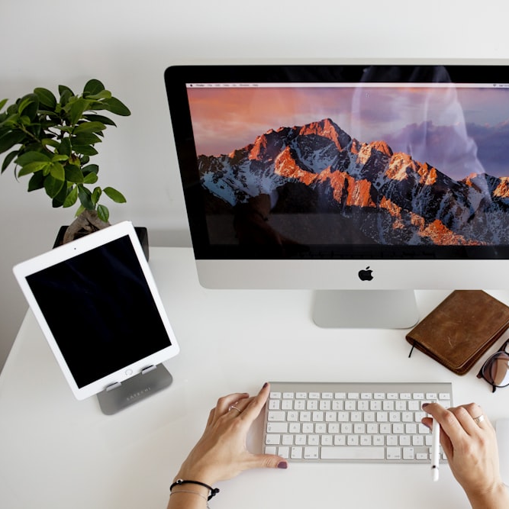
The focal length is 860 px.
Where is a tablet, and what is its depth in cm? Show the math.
Location: (98, 308)
Endpoints: (69, 243), (129, 377)
Span in pixels = sqrt((129 - 69)**2 + (377 - 243)**2) = 147 px
Actual span ~ 21.9 cm
Distance = focal length * actual span / span in pixels = 860 * 21.9 / 147 = 128.1 cm
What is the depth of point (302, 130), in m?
1.231
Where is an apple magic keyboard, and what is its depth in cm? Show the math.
Location: (351, 421)
Endpoints: (264, 424), (452, 403)
Span in pixels = sqrt((452 - 264)**2 + (424 - 403)**2) = 189 px
Actual span ~ 28.7 cm
Distance = focal length * actual span / span in pixels = 860 * 28.7 / 189 = 130.6 cm
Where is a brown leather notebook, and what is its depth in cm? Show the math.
Location: (462, 329)
Endpoints: (411, 352), (507, 306)
Span in pixels = sqrt((507 - 411)**2 + (352 - 306)**2) = 106 px
Actual span ~ 17.6 cm
Distance = focal length * actual span / span in pixels = 860 * 17.6 / 106 = 142.8 cm
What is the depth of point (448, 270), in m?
1.363
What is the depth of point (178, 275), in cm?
154.0
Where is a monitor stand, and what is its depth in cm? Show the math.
Location: (365, 309)
Endpoints: (313, 308), (417, 310)
Span in pixels = sqrt((417 - 313)**2 + (310 - 308)**2) = 104 px
Actual span ~ 17.9 cm
Distance = focal length * actual span / span in pixels = 860 * 17.9 / 104 = 148.0 cm
